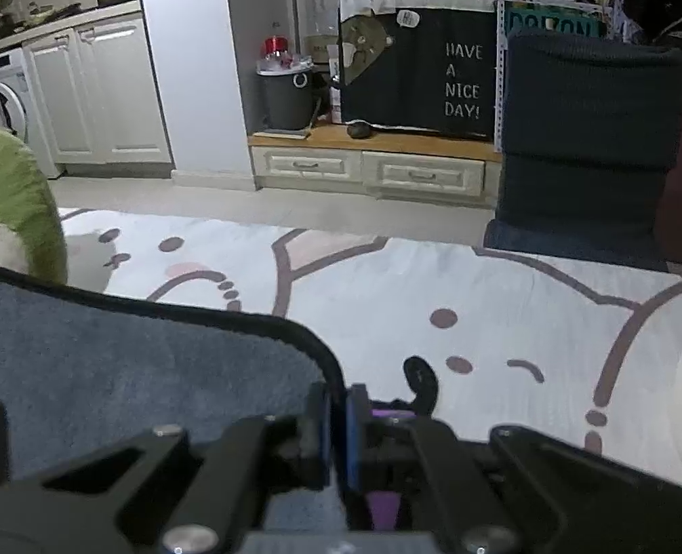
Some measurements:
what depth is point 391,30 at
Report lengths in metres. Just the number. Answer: 1.748
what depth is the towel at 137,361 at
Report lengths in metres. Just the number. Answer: 0.181
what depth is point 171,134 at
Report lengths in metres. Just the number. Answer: 2.213
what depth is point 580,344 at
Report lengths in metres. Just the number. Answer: 0.320
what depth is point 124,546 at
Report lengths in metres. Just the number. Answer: 0.052
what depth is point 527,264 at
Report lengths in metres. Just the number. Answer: 0.399
